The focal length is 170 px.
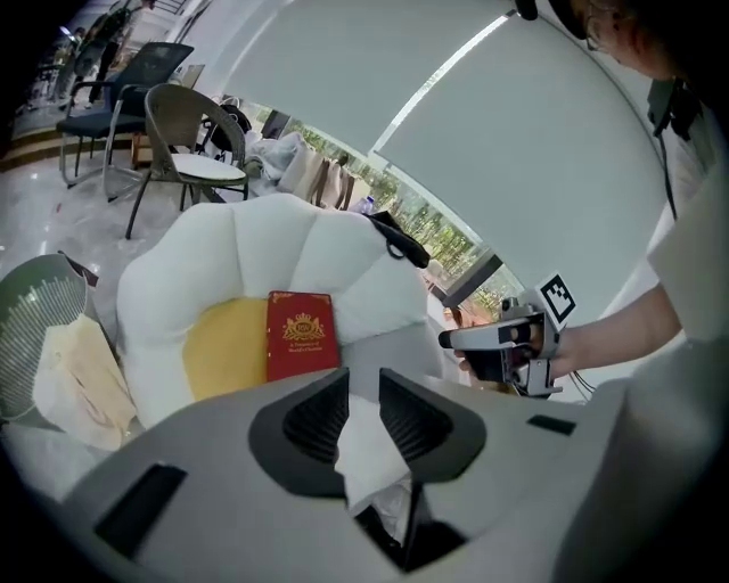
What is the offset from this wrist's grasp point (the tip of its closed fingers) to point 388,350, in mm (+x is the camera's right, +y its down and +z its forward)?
(60, 131, 378)

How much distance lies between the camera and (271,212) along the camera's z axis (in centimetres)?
44.7

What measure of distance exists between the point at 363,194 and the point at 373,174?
261mm

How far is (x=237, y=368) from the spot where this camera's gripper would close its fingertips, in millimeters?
394

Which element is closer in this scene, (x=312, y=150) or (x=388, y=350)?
(x=388, y=350)

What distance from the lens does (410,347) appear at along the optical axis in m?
0.478

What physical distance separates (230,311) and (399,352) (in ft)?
1.590

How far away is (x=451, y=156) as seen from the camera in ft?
2.069

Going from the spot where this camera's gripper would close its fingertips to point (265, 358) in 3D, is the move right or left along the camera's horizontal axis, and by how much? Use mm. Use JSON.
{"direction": "left", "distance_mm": 255}

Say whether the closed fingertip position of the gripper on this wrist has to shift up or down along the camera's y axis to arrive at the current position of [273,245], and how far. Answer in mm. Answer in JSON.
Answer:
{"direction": "up", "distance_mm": 178}

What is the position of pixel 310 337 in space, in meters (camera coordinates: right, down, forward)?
(-0.143, 0.128, 0.420)

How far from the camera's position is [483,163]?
1.955ft

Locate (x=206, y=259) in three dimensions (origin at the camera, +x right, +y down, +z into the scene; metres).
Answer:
(-0.405, -0.073, 0.342)

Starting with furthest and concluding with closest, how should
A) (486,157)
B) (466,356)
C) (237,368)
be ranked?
(486,157) > (237,368) > (466,356)

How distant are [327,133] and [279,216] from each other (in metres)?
0.689

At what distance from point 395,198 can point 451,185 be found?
0.537m

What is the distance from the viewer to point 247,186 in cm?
67.5

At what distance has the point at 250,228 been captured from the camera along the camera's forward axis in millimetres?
424

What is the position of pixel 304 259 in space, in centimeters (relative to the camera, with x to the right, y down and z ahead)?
(-18.9, -8.9, 51.0)

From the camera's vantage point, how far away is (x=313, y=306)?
1.522ft

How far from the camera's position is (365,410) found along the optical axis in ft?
1.344

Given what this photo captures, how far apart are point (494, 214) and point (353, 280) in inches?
29.01

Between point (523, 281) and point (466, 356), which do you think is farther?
point (523, 281)

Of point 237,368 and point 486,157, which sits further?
point 486,157

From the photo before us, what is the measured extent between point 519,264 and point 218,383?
1.226 meters

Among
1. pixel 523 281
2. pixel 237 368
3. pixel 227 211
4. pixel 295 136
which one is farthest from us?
pixel 523 281

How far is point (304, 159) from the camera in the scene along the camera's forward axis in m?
0.618
